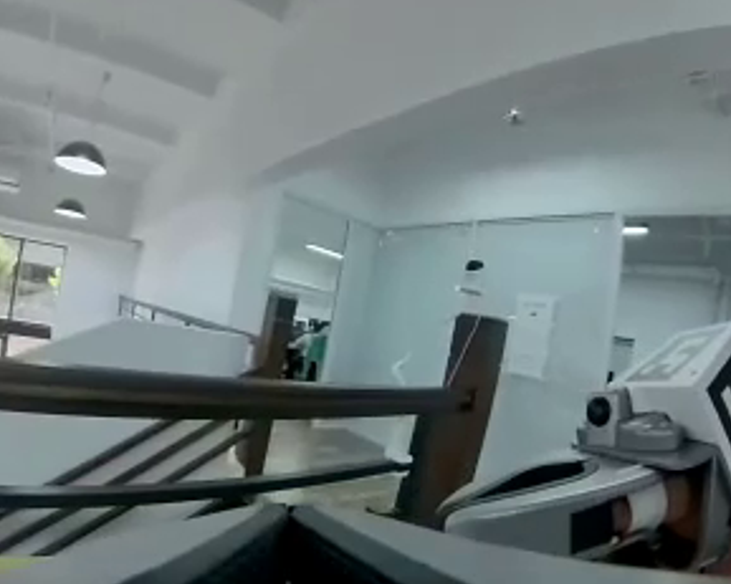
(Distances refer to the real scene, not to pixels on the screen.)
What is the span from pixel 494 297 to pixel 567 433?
1.296 m

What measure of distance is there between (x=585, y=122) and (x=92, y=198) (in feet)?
21.399

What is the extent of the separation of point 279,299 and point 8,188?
540.9 centimetres

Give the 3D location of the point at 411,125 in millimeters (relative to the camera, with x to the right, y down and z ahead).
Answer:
(247, -840, 1881)

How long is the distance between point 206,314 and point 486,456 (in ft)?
9.645

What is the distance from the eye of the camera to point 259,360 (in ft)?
7.877

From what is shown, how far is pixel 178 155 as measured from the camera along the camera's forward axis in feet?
15.555

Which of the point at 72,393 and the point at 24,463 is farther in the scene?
the point at 24,463

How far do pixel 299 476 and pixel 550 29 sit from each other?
1696 millimetres

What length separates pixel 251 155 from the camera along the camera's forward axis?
9.670 ft

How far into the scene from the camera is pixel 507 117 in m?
2.789

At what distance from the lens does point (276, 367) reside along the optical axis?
241.8 cm

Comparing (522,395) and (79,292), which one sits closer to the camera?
(522,395)

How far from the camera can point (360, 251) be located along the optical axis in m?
4.393

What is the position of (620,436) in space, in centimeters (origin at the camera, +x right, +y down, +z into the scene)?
(15.4, 8.1, 20.4)

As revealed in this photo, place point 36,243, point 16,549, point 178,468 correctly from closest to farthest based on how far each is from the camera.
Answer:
1. point 16,549
2. point 178,468
3. point 36,243

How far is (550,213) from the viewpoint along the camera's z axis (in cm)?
315.1

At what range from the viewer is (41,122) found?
13.097ft

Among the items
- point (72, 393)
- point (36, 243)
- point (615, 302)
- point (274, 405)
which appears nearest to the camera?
point (72, 393)

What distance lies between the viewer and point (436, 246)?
3.983m

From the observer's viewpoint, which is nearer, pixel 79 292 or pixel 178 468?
pixel 178 468

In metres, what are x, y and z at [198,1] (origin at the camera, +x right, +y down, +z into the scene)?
(-1.323, -2.586, 2.667)

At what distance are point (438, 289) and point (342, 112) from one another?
7.205ft
